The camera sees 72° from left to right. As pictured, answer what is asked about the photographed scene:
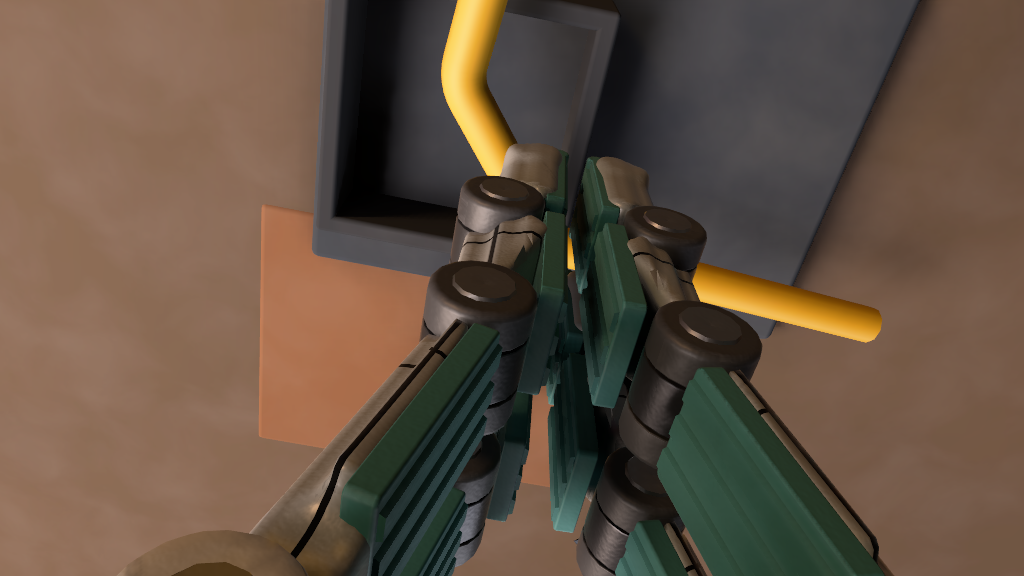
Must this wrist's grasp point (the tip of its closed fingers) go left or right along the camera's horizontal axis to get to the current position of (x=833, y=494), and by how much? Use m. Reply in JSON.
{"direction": "right", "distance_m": 0.024}

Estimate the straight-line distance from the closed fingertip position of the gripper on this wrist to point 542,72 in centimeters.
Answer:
18.3

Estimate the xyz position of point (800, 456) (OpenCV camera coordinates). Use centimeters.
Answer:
(3.1, 1.8, 7.7)

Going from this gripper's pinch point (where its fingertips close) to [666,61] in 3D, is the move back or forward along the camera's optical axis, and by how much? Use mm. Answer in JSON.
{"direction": "forward", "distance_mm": 153}

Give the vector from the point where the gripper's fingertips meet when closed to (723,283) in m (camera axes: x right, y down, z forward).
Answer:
(0.077, -0.002, 0.142)

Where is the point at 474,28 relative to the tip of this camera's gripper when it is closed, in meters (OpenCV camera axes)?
(-0.022, -0.086, 0.088)

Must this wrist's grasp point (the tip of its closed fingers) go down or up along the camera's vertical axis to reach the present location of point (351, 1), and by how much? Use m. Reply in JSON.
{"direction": "up", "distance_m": 0.107}

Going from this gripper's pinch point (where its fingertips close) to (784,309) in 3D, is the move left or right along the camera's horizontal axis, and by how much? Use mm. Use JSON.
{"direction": "right", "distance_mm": 105}

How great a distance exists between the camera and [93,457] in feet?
1.473

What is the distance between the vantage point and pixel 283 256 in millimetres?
370

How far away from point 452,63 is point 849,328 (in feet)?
0.655

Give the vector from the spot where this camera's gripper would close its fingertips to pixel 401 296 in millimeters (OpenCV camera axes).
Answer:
(-68, 5, 230)

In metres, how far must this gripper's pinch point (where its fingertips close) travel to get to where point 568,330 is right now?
0.010

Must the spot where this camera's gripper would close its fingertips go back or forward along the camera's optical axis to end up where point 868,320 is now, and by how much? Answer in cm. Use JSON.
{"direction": "forward", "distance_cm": 15.7}

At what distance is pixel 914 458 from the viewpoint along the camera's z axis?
0.419 m

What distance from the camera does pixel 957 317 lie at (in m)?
0.371

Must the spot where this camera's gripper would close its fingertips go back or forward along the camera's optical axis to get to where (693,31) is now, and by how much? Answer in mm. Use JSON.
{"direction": "forward", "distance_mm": 147}

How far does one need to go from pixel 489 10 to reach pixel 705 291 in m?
0.139

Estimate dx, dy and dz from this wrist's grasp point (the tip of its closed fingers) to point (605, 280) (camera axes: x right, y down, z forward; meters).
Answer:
(0.005, -0.001, -0.038)
